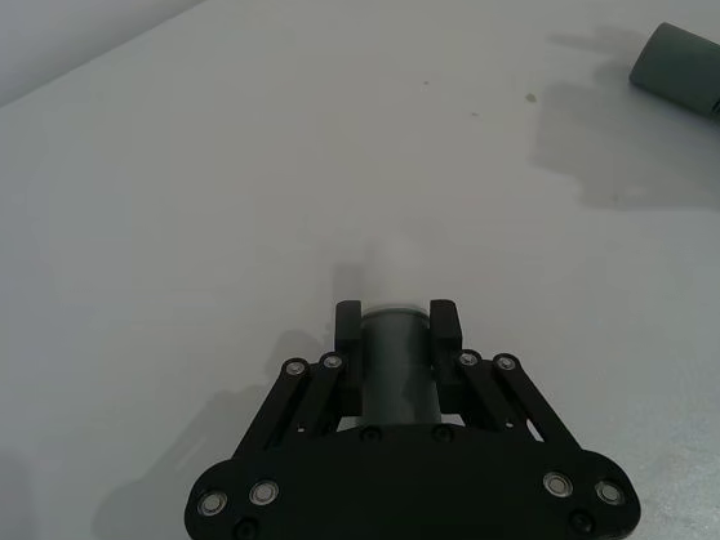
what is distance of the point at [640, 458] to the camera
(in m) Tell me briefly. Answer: The depth of the point at [640, 458] is 0.160 m.
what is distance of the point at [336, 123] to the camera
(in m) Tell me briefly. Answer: The depth of the point at [336, 123] is 0.224 m.
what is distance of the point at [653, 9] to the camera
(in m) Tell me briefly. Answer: The depth of the point at [653, 9] is 0.291 m.
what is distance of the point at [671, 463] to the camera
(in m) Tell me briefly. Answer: The depth of the point at [671, 463] is 0.161 m.
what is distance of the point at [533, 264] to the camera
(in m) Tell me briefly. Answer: The depth of the point at [533, 264] is 0.194 m.
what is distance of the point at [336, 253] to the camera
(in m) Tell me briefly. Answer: The depth of the point at [336, 253] is 0.194 m.
